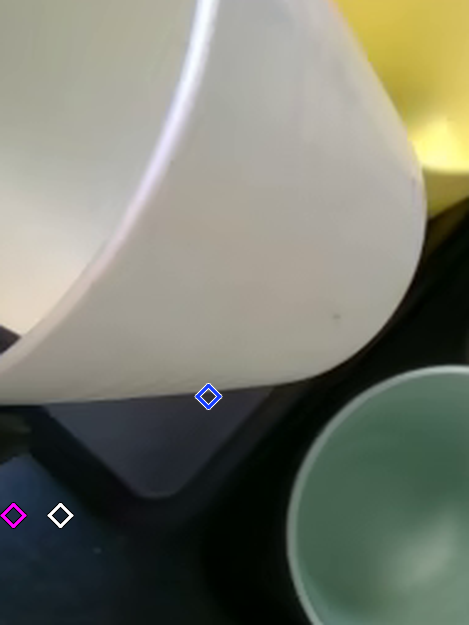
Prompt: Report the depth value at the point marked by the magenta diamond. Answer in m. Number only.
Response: 0.257

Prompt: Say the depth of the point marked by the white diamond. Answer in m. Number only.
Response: 0.257

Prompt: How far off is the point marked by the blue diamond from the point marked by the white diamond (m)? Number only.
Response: 0.061

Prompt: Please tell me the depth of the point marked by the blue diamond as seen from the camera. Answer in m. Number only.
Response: 0.264

